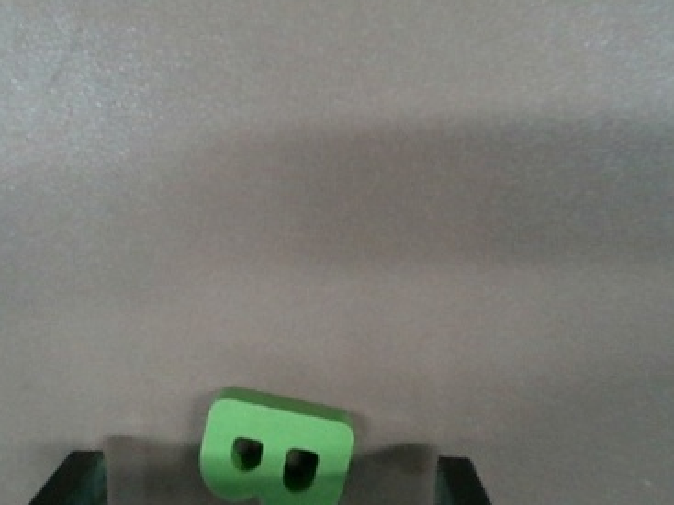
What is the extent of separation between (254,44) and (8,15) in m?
0.051

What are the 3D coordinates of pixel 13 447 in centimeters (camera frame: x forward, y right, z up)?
(15.7, -7.2, -4.3)

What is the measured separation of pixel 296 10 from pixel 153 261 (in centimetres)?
6.0

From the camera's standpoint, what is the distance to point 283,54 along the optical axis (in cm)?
14.5

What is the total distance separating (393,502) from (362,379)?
0.097ft

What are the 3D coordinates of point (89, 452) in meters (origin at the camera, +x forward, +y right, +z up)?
(0.157, -0.055, -0.044)

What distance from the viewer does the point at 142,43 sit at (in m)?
0.144

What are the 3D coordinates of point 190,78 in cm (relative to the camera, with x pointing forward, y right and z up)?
(14.5, -3.0, 3.6)

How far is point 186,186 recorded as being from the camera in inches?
5.85

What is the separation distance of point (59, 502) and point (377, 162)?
3.62 inches

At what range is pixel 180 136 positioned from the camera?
0.482 feet

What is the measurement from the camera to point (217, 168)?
0.486 feet

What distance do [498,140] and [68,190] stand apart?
0.298 ft

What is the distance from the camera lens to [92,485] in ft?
0.490

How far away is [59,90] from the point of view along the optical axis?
0.475 ft

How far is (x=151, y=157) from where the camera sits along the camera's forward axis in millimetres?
148

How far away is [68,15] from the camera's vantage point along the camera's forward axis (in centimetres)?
14.2

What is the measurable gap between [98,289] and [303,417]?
5.2 cm
